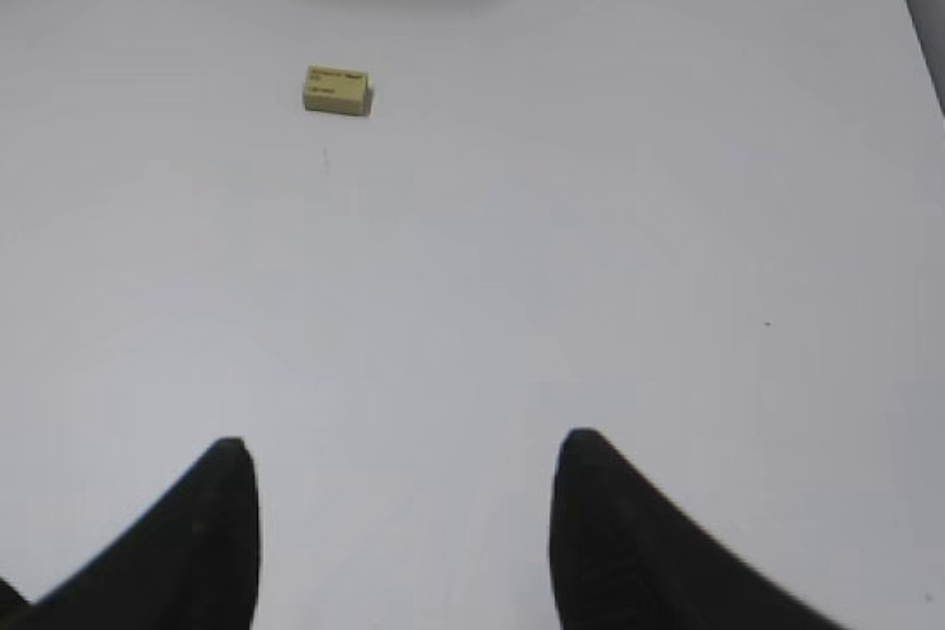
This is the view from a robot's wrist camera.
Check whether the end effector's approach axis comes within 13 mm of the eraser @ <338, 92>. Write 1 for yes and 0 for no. 0
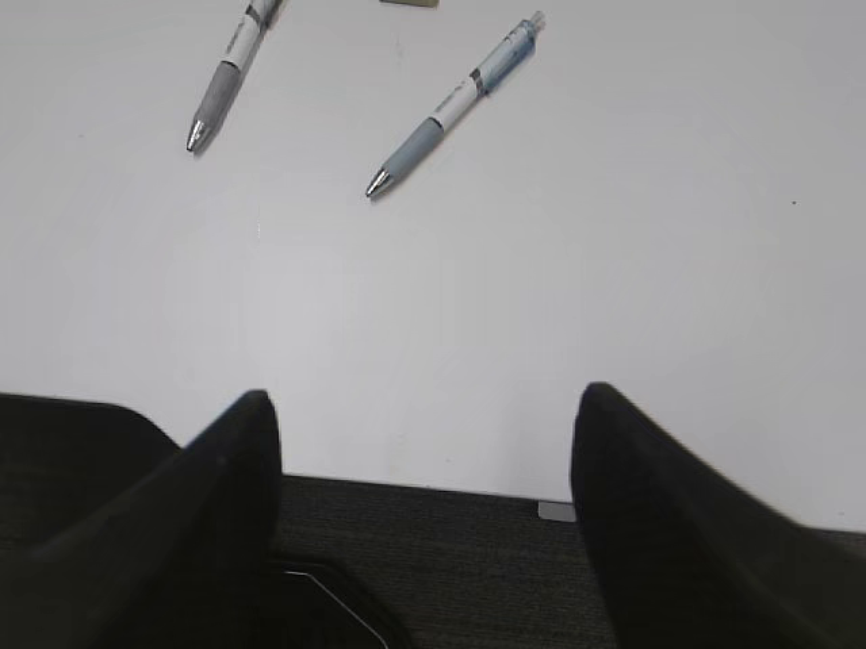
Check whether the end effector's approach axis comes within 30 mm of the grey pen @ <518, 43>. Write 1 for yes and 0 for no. 0
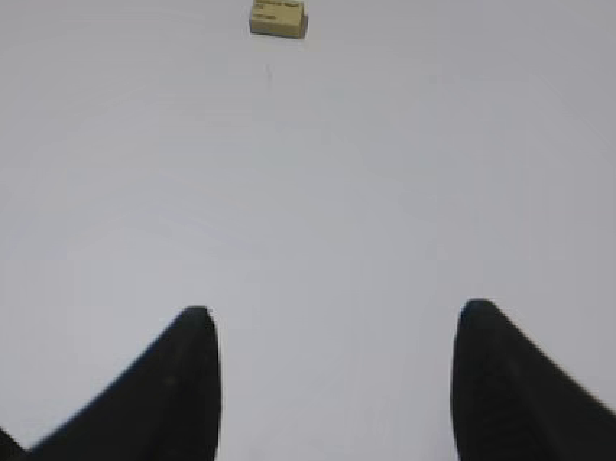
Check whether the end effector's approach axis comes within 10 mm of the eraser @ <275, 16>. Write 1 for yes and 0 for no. 0
